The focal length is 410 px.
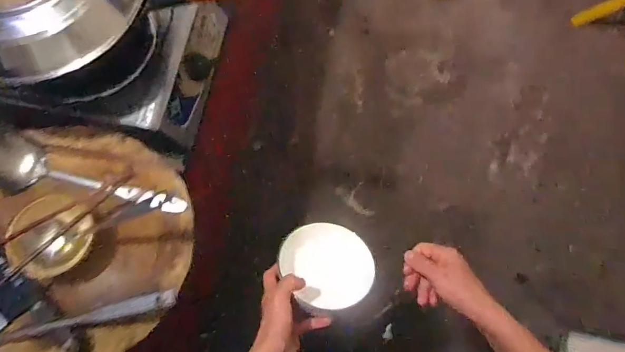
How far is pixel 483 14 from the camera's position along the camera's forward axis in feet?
5.900

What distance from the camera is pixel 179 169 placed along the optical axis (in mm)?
674

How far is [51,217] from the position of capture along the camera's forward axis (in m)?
0.597

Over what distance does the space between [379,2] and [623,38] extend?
1005mm

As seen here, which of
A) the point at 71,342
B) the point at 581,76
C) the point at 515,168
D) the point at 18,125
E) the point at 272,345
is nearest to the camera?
the point at 272,345

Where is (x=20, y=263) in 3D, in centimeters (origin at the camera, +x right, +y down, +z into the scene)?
(-40.3, 12.1, 56.5)

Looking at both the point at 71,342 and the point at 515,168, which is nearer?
the point at 71,342

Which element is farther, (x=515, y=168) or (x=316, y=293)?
(x=515, y=168)

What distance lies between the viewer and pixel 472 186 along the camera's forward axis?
162.2cm

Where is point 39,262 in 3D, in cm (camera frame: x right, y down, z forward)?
(-38.3, 12.2, 57.5)

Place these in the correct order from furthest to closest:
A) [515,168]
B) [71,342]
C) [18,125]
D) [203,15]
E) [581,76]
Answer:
[581,76]
[515,168]
[203,15]
[18,125]
[71,342]

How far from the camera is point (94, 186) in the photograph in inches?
25.08

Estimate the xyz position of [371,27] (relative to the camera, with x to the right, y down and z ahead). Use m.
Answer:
(0.258, -0.647, 1.781)

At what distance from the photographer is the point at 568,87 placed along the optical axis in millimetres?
1851

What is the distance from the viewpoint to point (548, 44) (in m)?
1.882

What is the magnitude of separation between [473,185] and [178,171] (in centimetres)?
127.8

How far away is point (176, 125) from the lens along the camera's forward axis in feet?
2.288

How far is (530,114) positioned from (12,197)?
168.7 cm

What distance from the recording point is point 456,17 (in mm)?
1774

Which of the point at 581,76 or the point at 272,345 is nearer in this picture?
the point at 272,345

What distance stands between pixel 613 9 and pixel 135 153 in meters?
1.935

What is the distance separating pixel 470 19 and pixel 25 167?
1.757 meters

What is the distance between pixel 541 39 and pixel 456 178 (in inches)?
32.27
